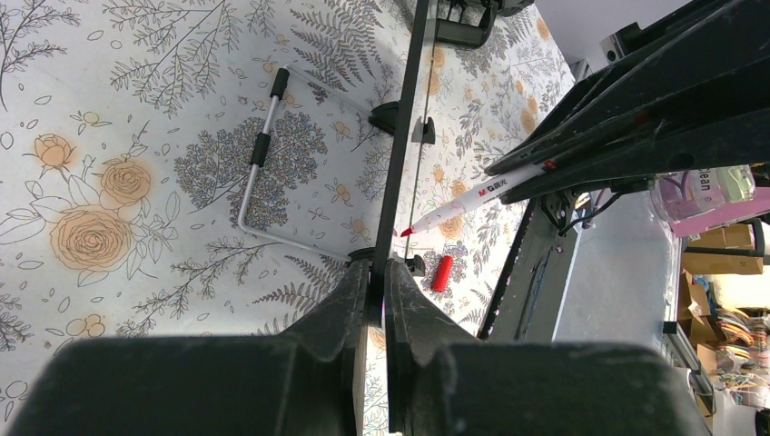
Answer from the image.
How far is the red cap at column 445, row 267 displaced sideways from the gripper fingers? Round it. Don't use digits.
Right: six centimetres
Robot, how far forward along the tool axis is the red cap at column 445, row 267 from your fingertips? Round it. Don't use digits.
Fifteen centimetres
Should the TCP slide left or right to align with the marker at column 496, row 186?
Right
